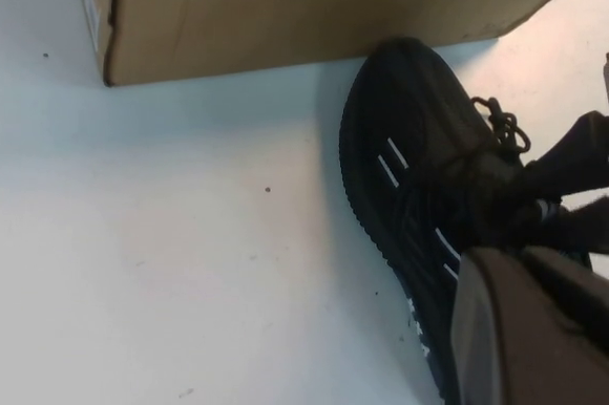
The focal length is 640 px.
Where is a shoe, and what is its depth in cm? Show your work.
Position in the image: (431, 169)
Opposite edges: (376, 244), (535, 168)
Apparent size = √((535 - 376)² + (244 - 168)²) = 176 px
Physical size ≈ 10.6 cm
Distance from the camera = focal length × physical size / apparent size = 640 × 10.6 / 176 = 38.5 cm
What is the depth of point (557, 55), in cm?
52.0
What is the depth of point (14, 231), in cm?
35.6
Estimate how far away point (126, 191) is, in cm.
38.1
